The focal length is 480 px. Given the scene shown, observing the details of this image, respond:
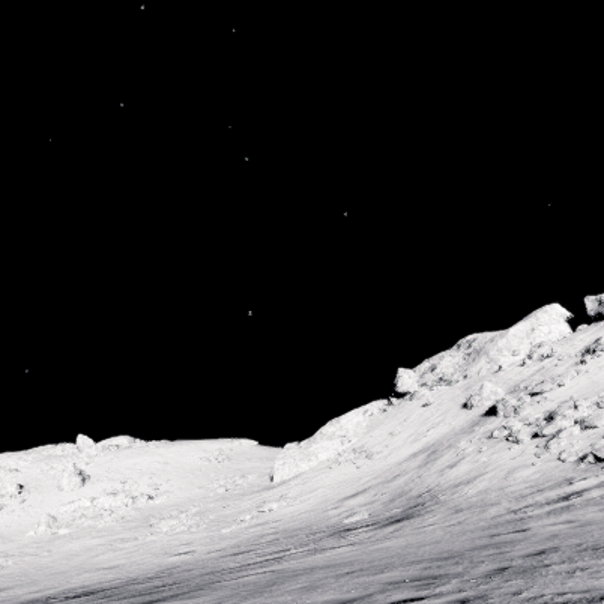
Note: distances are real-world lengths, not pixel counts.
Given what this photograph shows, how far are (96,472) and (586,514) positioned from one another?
5348 cm

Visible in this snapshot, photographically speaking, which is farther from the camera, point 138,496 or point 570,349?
point 138,496

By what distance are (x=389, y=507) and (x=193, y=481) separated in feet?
95.7

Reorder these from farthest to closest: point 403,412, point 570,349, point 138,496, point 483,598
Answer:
point 403,412
point 138,496
point 570,349
point 483,598

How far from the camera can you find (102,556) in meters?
30.8

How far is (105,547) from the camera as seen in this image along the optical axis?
109ft

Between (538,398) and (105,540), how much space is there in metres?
33.8

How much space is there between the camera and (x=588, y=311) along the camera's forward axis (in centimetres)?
4387

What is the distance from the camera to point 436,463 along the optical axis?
30538 millimetres

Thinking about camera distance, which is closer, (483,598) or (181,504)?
(483,598)

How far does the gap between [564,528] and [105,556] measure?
99.0ft

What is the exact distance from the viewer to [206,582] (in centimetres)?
1478

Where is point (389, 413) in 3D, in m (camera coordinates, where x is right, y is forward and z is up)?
(9.35, 51.00, -12.47)

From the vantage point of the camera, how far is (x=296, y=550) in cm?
1976

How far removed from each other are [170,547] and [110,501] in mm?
16986

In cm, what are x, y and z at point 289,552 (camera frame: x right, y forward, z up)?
(-57, 1977, -1111)

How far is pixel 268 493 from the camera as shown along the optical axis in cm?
4044

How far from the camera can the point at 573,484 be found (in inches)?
704

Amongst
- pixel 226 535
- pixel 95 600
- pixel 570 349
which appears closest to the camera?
pixel 95 600

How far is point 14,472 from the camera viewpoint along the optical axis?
5466cm

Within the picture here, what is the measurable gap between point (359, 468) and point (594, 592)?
3540 cm

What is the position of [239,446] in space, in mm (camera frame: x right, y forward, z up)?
(-8812, 64728, -20787)

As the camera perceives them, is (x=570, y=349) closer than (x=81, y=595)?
No
